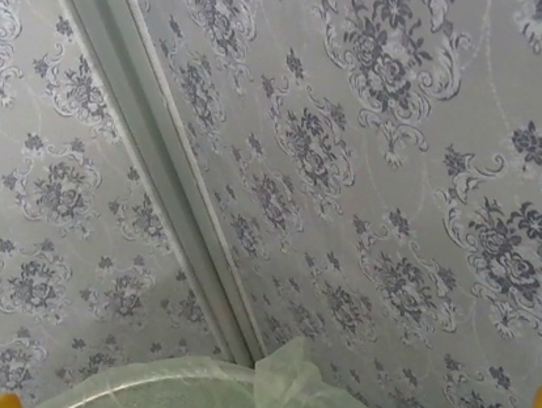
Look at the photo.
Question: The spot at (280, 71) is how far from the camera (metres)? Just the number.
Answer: 0.248

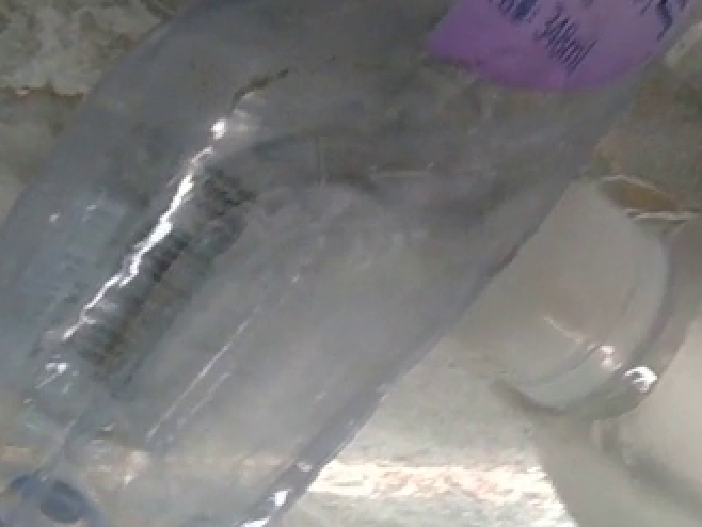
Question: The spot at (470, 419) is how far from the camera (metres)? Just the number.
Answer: 0.160

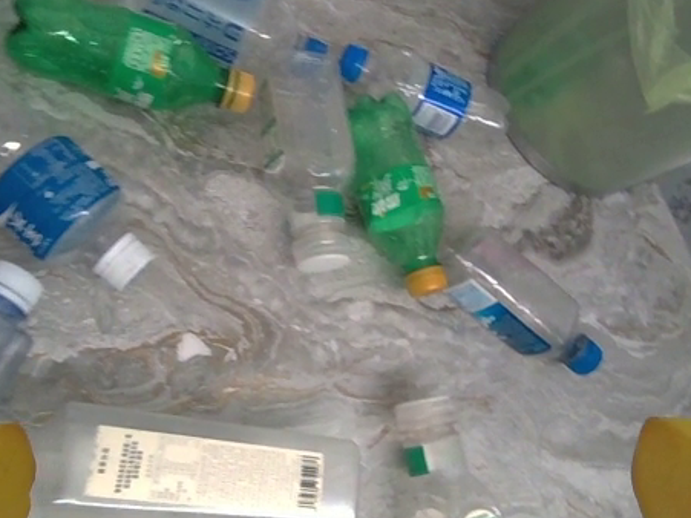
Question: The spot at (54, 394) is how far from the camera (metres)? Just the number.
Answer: 0.344

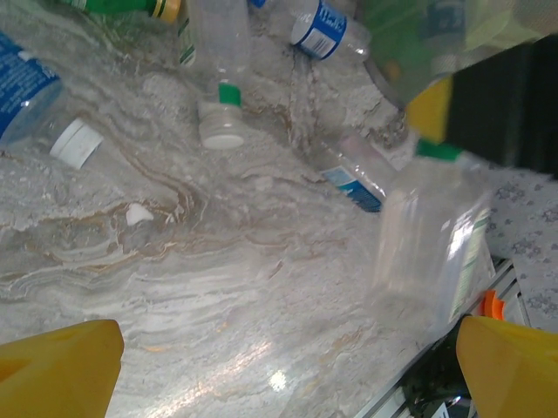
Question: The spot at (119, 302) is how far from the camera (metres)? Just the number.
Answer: 0.270

